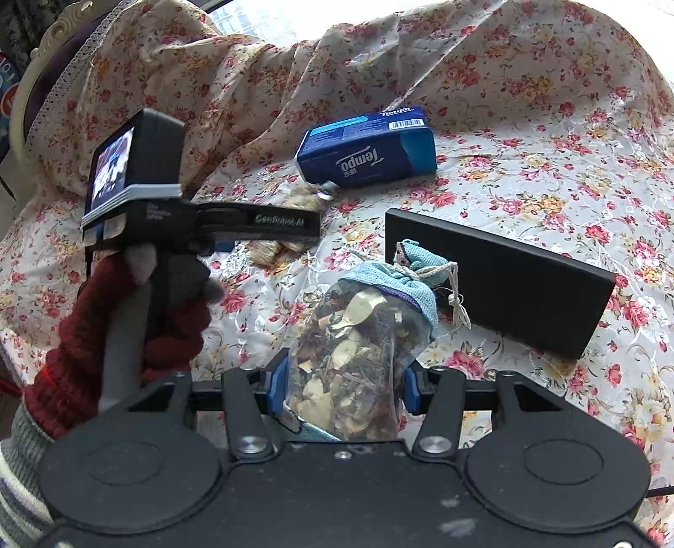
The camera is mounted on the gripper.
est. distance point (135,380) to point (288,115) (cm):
44
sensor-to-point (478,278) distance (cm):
19
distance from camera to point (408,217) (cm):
21
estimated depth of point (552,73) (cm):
31
